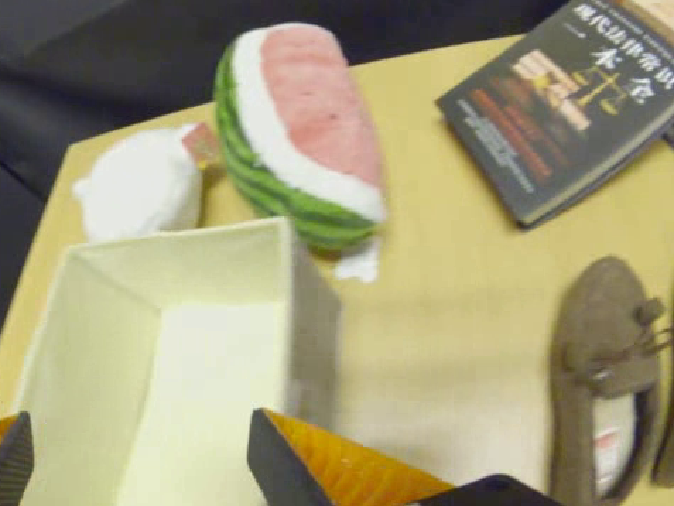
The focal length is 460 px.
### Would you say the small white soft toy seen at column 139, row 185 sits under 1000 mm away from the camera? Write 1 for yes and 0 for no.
1

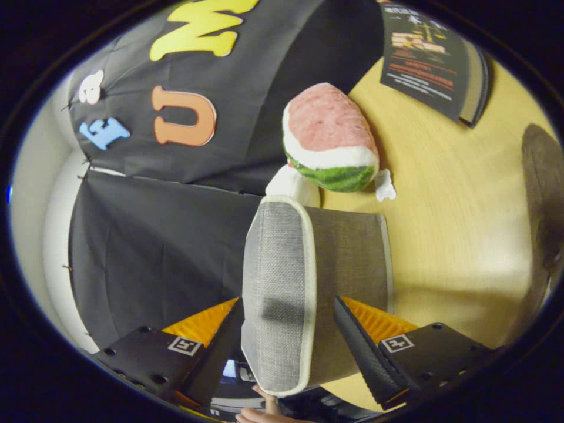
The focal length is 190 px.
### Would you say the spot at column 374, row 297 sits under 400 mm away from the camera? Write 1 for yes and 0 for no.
1

